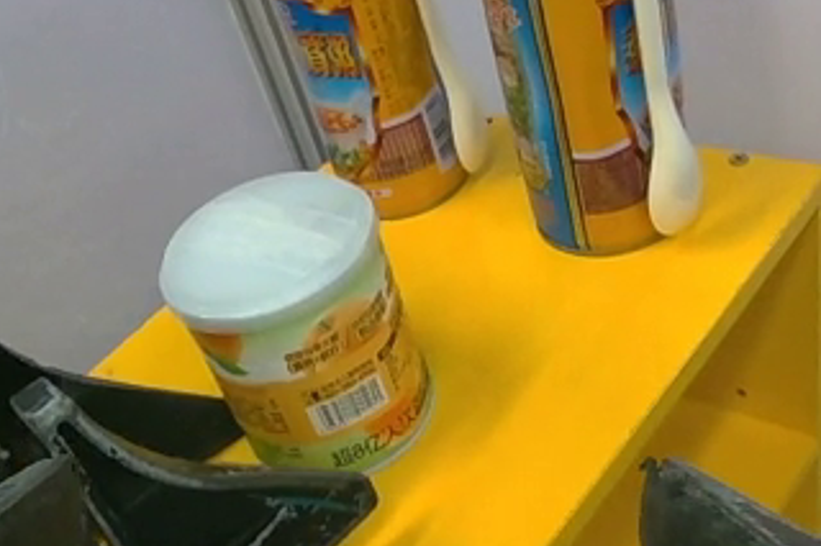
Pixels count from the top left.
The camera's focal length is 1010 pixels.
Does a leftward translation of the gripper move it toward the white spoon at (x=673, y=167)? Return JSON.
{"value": false}
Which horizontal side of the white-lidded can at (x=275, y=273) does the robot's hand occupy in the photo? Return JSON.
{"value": "right"}
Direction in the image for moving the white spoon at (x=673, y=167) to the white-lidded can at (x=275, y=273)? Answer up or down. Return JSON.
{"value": "down"}
